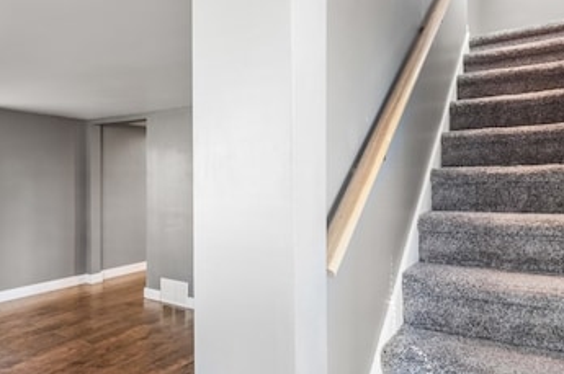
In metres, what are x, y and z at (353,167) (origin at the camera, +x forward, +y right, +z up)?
(1.12, 0.18, 0.05)

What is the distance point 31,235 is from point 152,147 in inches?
68.9

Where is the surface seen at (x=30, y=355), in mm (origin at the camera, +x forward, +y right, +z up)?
(3101, -1886, -1255)

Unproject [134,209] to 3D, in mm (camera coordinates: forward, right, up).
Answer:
(5948, -2092, -322)

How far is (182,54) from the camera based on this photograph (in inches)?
110

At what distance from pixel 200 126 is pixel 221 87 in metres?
0.08

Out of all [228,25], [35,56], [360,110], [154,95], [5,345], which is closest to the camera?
[228,25]

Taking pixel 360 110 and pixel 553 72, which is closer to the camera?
pixel 360 110

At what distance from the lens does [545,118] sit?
6.76 feet

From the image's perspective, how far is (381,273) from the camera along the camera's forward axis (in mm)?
1313

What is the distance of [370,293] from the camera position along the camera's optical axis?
1224mm

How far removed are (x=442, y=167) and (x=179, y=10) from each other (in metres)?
1.46

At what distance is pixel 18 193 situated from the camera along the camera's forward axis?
470 cm

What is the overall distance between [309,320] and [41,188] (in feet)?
16.5

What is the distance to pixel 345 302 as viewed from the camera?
1.05 m

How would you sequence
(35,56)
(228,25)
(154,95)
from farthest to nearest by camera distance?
(154,95) > (35,56) > (228,25)

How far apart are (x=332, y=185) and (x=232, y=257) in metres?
0.33

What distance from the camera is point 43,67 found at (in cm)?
297

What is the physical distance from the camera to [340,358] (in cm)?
102

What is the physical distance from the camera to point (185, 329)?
12.4ft

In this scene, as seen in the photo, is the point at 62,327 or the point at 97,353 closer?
the point at 97,353

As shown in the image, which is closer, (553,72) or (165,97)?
(553,72)

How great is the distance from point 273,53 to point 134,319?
3.86 m
